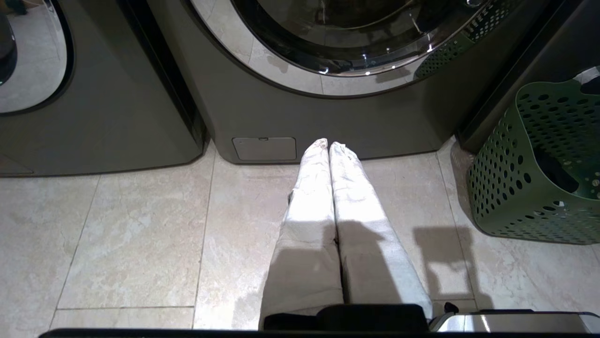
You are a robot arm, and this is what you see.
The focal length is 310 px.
Prompt: Point (x=155, y=66) closer than 100 cm to the lens? Write 1 for yes and 0 for no.
Response: 1

Prompt: What distance is point (x=239, y=142) from the camera at? Roughly is fine. Tell me briefly.
Response: The depth at point (x=239, y=142) is 78 cm.

Prompt: How far is point (x=465, y=187) away from point (x=106, y=38)? Roughly is fine. Use a full sentence.
Response: Point (x=106, y=38) lies at a distance from point (x=465, y=187) of about 90 cm.

Prompt: How far away from the viewer does point (x=465, y=187) sit? Roughly is fine. Tell me briefly.
Response: From the lens, point (x=465, y=187) is about 86 cm away.

Prompt: From where the camera is, is point (x=106, y=38) the more distant one compared to point (x=163, y=86)? Write 1 for yes and 0 for no.
Response: 0

Prompt: Find the distance between point (x=251, y=221) and the camera. Roughly is fine. Tell me briefly.
Response: The depth at point (x=251, y=221) is 82 cm.

Prompt: Find the depth of point (x=416, y=200). Roughly is fine. Use a full sentence.
Response: Seen from the camera, point (x=416, y=200) lies at a depth of 84 cm.

